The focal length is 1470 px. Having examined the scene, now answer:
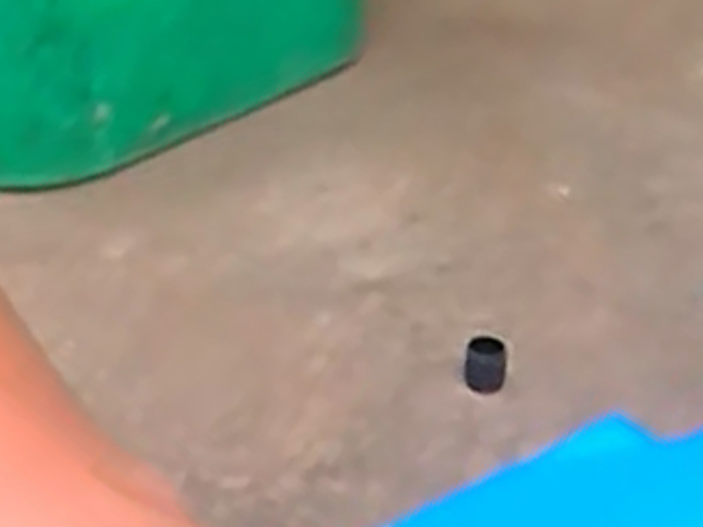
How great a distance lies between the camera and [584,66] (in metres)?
0.79

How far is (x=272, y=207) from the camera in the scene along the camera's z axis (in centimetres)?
68.0

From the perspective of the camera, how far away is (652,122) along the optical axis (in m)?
0.72

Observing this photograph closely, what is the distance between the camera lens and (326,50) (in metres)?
0.76

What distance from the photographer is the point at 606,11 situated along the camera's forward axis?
840 millimetres

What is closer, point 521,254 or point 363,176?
point 521,254

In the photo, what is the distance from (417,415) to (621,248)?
5.88 inches

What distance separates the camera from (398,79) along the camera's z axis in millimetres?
819

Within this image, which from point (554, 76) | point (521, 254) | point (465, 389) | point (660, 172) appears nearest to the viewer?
point (465, 389)

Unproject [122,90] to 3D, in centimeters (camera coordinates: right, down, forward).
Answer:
(-10.6, -8.0, 67.5)

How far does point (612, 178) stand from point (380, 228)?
0.11 m

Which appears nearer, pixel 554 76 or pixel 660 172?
pixel 660 172

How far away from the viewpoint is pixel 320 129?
0.76 metres

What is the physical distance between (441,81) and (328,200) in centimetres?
15.6

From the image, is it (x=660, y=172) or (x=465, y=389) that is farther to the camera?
(x=660, y=172)

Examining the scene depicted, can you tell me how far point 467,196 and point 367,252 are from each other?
0.231ft

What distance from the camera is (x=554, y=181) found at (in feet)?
2.25

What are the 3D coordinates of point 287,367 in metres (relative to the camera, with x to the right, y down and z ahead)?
(-0.024, 0.040, 0.562)

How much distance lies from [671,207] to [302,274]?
0.17 meters

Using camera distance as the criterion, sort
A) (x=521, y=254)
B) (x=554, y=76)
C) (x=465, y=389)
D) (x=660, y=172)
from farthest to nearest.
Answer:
(x=554, y=76) > (x=660, y=172) > (x=521, y=254) > (x=465, y=389)

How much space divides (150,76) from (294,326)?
0.17m

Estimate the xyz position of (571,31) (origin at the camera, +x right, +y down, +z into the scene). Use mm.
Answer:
(123, -130, 828)

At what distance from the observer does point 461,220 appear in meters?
0.65
